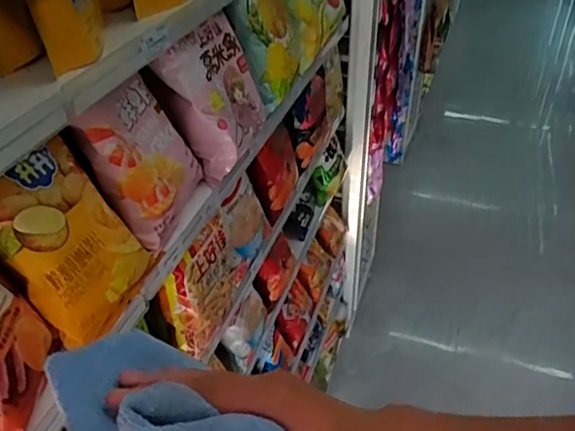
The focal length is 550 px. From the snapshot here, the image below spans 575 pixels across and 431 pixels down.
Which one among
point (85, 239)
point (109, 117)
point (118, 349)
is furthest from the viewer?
point (109, 117)

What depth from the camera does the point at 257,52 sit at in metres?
0.815

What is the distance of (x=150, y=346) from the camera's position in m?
0.391

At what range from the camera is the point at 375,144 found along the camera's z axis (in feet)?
5.017

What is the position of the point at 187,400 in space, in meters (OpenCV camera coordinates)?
(-0.054, 0.099, 0.292)

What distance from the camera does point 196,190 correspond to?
29.05 inches

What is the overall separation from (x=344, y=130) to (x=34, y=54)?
1021mm

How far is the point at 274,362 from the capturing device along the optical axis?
1.138 meters

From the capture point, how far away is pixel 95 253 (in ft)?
1.717

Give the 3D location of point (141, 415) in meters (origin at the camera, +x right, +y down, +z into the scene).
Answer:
(-0.072, 0.099, 0.269)

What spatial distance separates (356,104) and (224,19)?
0.754 m

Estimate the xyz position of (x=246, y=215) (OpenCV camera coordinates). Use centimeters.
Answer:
(-6.6, 0.1, 88.0)

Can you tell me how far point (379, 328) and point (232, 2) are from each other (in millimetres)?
1775

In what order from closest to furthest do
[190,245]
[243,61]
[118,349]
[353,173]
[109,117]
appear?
1. [118,349]
2. [109,117]
3. [190,245]
4. [243,61]
5. [353,173]

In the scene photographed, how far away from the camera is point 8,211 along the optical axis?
46.4 cm

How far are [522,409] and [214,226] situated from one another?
5.725ft

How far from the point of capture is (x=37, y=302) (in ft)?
1.603

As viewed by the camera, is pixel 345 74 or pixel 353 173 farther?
pixel 353 173

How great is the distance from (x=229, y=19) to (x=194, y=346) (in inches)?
17.74

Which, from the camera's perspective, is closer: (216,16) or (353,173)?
(216,16)

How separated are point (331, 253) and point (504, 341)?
1049 mm

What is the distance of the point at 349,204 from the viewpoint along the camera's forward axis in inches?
62.17

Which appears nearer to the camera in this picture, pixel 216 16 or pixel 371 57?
pixel 216 16
